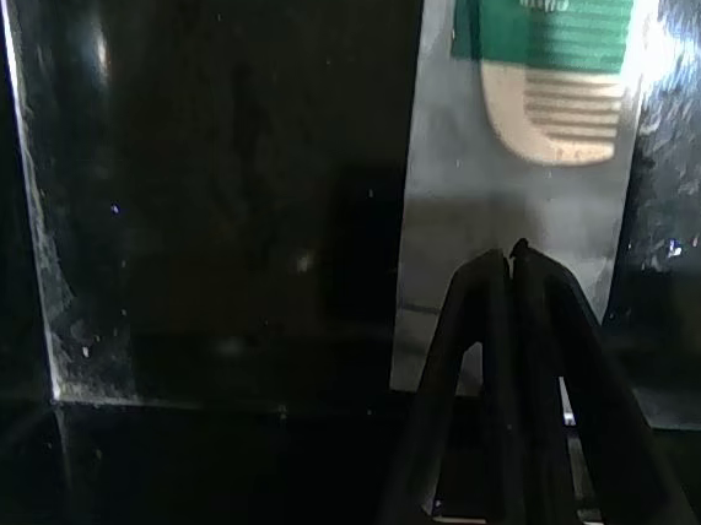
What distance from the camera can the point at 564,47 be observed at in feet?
0.435

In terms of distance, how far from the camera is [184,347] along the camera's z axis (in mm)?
160

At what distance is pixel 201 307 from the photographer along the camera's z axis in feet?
0.517

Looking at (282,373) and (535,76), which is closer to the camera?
(535,76)

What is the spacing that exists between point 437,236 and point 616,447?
0.064 meters

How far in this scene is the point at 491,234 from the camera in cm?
14.4

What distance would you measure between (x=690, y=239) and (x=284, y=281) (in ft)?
0.247

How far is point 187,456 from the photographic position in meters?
0.148

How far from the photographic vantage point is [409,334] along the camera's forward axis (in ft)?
0.496

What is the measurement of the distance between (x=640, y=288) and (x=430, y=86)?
0.173 ft

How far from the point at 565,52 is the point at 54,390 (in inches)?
4.64

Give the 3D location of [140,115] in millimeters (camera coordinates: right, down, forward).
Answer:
(-37, -26, 150)

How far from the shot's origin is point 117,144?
0.152m

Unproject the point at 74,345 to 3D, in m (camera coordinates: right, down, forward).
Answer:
(-0.054, 0.017, 0.164)

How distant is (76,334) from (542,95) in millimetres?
100

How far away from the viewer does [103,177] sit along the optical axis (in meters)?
0.154

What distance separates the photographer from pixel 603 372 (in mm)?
99

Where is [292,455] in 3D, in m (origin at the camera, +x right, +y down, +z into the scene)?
(-0.010, 0.035, 0.146)

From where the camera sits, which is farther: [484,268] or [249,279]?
[249,279]

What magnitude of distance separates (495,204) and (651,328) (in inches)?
1.49
